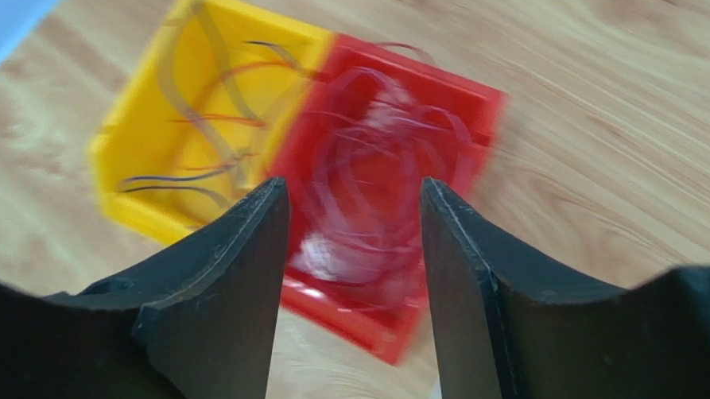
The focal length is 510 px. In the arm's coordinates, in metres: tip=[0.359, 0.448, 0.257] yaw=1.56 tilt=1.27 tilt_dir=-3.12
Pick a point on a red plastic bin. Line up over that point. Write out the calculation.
Red plastic bin: at (320, 300)
Going straight down, the gripper lands at: (394, 275)
Gap right in the image ~ -0.047 m
Gap up in the image ~ -0.016 m
Image right, in the arm's axes = (cos(yaw), sin(yaw)) = (cos(1.56), sin(1.56)) = (0.011, 1.000)
Image up, in the arm's axes = (-sin(yaw), cos(yaw)) = (-1.000, 0.011)
Move = gap right * image right + gap up * image up = -0.047 * (0.011, 1.000) + (-0.016) * (-1.000, 0.011) = (0.015, -0.047) m
Goal = tip + move = (0.359, 0.448) + (0.015, -0.047) = (0.374, 0.401) m
Distance to move = sqrt(0.015**2 + (-0.047)**2) = 0.049 m
Lined up before moving (within 0.02 m)? 0.049 >= 0.02, so no
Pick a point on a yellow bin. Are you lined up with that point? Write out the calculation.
Yellow bin: at (203, 113)
Going straight down, the gripper lands at: (394, 275)
Gap right in the image ~ -0.153 m
Gap up in the image ~ 0.136 m
Image right, in the arm's axes = (cos(yaw), sin(yaw)) = (cos(1.56), sin(1.56)) = (0.011, 1.000)
Image up, in the arm's axes = (-sin(yaw), cos(yaw)) = (-1.000, 0.011)
Move = gap right * image right + gap up * image up = -0.153 * (0.011, 1.000) + 0.136 * (-1.000, 0.011) = (-0.138, -0.152) m
Goal = tip + move = (0.359, 0.448) + (-0.138, -0.152) = (0.221, 0.296) m
Distance to move = sqrt((-0.138)**2 + (-0.152)**2) = 0.205 m
Lined up (within 0.02 m)? 0.205 >= 0.02, so no
